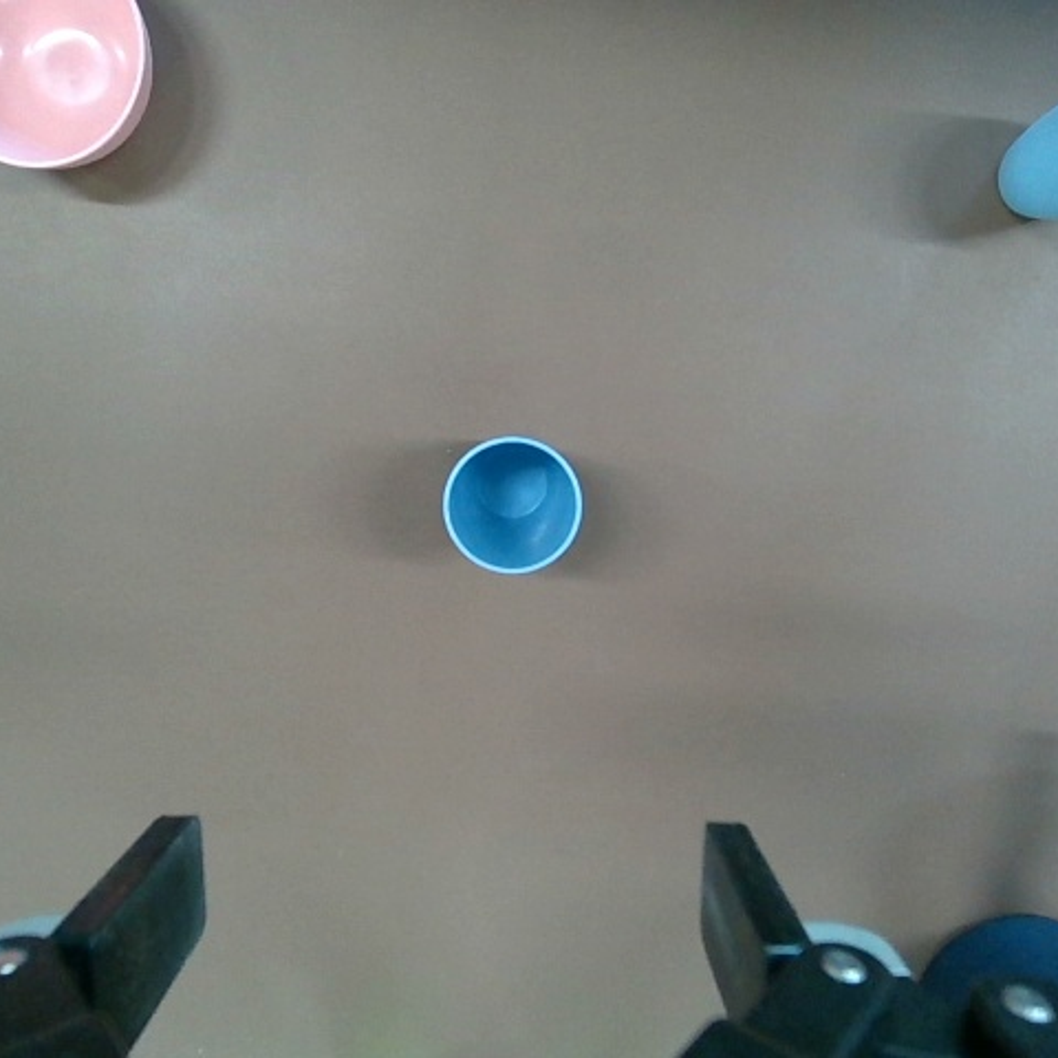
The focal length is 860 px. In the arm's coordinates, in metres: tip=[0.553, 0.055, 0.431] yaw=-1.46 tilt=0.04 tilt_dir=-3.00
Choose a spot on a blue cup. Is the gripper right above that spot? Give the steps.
Blue cup: at (514, 505)
Spot straight below the gripper: (493, 533)
Offset right in the image ≈ 0.014 m
Offset up in the image ≈ 0.011 m
Image right, in the arm's axes = (cos(yaw), sin(yaw)) = (cos(-1.46), sin(-1.46)) = (0.111, -0.994)
Image up, in the arm's axes = (-sin(yaw), cos(yaw)) = (0.994, 0.111)
Move = offset right * image right + offset up * image up = 0.014 * (0.111, -0.994) + 0.011 * (0.994, 0.111) = (0.012, -0.013) m
Target = tip + move = (0.553, 0.055) + (0.012, -0.013) = (0.565, 0.042) m
Length of the move = sqrt(0.012^2 + (-0.013)^2) = 0.018 m
Lined up (within 0.02 m)? 0.018 < 0.02, so yes
